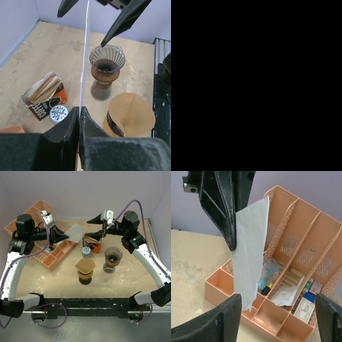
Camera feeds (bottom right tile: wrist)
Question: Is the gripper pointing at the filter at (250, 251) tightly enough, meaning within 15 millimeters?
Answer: No.

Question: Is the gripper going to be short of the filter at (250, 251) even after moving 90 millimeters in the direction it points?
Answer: No.

